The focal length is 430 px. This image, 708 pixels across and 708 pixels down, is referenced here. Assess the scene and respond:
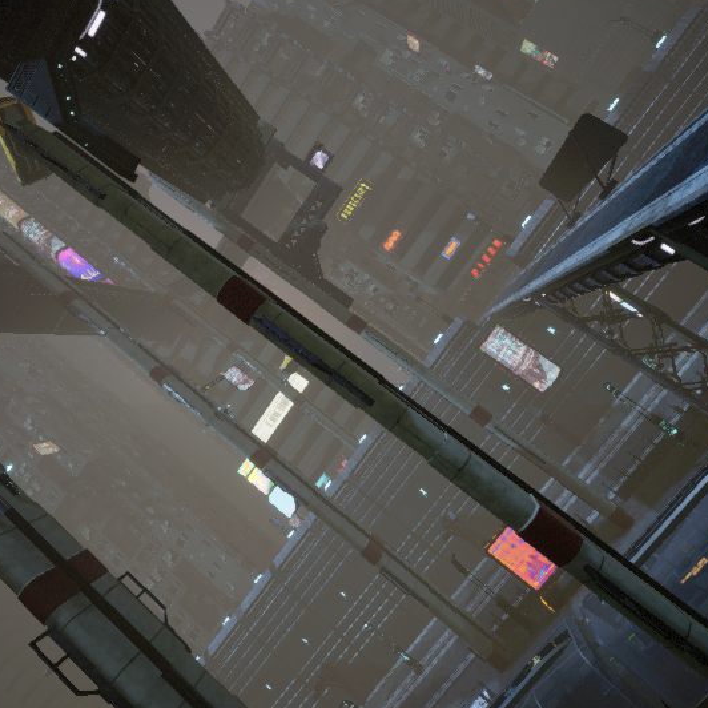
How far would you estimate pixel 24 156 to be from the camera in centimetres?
2046

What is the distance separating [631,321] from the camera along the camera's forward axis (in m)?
34.6

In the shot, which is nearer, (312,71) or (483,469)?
(483,469)

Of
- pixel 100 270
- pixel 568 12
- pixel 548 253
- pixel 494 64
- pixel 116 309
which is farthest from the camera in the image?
pixel 100 270

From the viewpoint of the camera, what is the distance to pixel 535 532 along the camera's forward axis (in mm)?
9375

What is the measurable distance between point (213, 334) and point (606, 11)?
174 feet

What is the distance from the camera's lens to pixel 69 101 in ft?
40.4

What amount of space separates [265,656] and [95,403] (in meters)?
47.1

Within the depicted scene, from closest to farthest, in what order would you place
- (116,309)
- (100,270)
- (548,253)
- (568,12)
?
(548,253), (116,309), (568,12), (100,270)

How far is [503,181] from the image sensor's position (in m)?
46.4

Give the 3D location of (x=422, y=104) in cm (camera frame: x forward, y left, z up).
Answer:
(4981, -800, 2931)

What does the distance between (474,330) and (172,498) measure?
156 feet

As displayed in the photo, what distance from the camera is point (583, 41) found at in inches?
1775

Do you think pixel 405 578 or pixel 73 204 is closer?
pixel 405 578

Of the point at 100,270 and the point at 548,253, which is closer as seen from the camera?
the point at 548,253

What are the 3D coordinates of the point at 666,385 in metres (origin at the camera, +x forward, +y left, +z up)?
(22.37, -16.04, -1.59)

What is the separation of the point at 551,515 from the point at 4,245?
38.3 metres

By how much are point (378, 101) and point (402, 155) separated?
23.5 ft

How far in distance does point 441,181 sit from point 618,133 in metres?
32.2

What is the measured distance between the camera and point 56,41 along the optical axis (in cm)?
1220

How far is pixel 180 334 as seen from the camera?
54.8 meters

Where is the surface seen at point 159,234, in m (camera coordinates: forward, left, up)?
(10.96, 5.10, 3.12)

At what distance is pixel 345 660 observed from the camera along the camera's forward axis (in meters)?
39.5
